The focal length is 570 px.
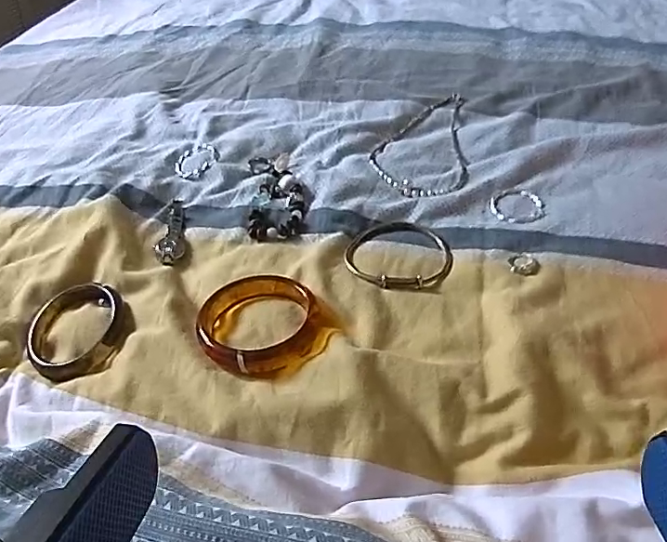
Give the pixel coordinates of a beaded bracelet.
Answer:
[279, 210]

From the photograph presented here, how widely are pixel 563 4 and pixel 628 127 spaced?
426 mm

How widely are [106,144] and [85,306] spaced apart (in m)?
0.23

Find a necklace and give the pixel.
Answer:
(423, 162)

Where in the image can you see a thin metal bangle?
(398, 257)

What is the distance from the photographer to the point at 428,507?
24.5cm

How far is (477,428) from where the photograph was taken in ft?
0.91

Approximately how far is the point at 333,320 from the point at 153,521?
0.17 meters

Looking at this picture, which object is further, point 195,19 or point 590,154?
point 195,19

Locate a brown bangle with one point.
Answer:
(79, 345)

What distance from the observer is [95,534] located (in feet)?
0.26

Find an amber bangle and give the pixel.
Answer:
(260, 338)

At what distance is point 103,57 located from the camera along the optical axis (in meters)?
0.76

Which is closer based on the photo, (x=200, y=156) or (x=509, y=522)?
(x=509, y=522)

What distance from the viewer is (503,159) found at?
46.4 cm

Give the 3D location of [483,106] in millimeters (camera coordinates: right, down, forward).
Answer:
(145, -162, 534)

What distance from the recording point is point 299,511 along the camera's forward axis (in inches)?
9.73

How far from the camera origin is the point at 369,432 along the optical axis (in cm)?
28.0

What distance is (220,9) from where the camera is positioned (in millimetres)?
871

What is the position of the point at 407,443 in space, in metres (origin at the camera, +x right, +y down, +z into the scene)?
(0.036, 0.087, 0.278)

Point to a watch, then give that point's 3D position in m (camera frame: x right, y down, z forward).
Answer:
(172, 238), at (-0.122, -0.024, 0.421)

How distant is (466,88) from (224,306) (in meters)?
0.36

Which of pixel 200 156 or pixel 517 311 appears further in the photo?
pixel 200 156
